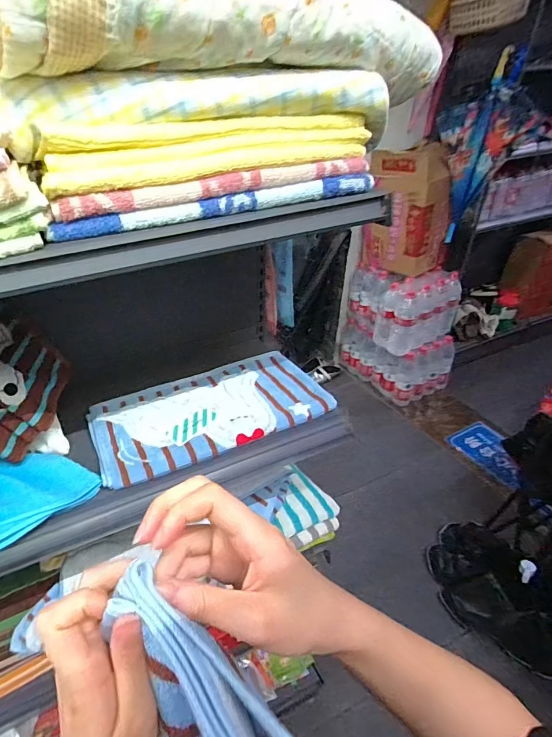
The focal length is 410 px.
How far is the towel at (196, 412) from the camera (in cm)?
63.8
